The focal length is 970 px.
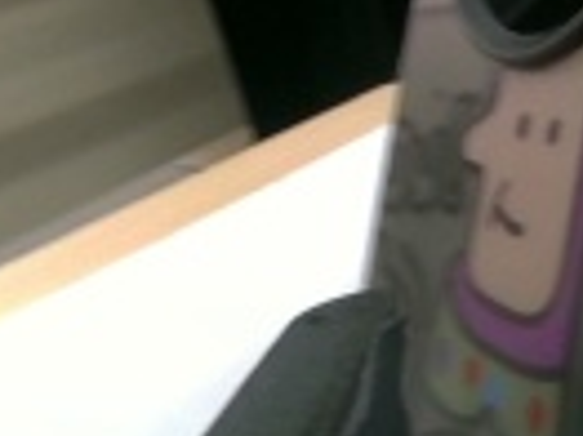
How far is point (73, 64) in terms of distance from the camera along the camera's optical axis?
70.11 inches

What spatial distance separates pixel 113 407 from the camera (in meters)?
0.370

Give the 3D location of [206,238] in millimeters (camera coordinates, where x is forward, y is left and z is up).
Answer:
(493, 38, -10)

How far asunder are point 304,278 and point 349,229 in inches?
1.77

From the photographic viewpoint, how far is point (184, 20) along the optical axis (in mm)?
1924

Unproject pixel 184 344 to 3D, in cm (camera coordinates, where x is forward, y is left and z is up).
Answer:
(39.9, 3.9, -5.0)

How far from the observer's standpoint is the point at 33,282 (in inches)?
21.04

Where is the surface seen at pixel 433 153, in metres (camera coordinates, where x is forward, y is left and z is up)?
(0.104, -0.015, 0.007)

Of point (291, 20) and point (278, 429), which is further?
point (291, 20)

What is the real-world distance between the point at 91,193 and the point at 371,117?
49.28 inches

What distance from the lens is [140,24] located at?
185.8cm

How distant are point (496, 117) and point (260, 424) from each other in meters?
0.036

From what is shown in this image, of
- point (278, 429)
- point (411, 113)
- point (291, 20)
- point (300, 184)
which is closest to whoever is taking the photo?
point (278, 429)

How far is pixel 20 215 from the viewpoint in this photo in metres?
1.759

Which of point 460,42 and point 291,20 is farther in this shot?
point 291,20

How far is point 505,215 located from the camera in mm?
87

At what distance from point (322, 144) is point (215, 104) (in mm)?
1397

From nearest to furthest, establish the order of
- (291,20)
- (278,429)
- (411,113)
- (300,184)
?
1. (278,429)
2. (411,113)
3. (300,184)
4. (291,20)

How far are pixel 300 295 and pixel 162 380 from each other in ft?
0.224

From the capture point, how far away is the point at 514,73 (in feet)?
0.293

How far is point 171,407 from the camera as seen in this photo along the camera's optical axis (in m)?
0.360

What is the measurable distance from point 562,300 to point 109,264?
1.531ft
